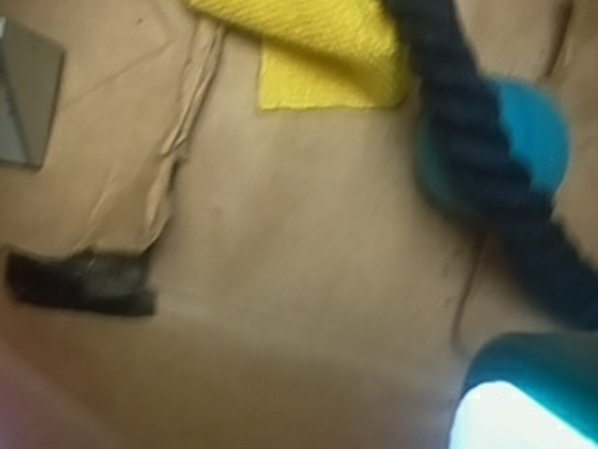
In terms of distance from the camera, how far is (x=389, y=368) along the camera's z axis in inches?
8.41

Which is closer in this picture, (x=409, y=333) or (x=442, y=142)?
(x=442, y=142)

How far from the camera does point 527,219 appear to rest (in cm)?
16.4

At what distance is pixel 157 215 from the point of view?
0.178 meters

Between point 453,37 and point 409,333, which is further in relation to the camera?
point 409,333

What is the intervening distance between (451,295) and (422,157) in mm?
48

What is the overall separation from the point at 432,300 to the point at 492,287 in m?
0.019

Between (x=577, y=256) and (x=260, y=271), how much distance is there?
9.0cm

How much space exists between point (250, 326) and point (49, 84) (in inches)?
3.95

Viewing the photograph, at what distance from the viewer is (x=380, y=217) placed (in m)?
0.211

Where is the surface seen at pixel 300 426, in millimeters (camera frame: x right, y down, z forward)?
(1, 59, 192)

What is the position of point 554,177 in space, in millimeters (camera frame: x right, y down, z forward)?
(67, -13, 179)

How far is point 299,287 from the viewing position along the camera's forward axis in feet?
0.689

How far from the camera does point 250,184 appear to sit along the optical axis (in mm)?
206

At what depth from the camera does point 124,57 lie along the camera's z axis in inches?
7.77

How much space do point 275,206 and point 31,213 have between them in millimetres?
79

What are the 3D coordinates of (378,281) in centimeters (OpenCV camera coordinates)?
(2.5, 1.8, 21.2)

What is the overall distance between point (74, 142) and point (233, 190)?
54 millimetres

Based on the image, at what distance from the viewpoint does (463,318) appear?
0.214 metres

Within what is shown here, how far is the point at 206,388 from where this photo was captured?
19.3 cm
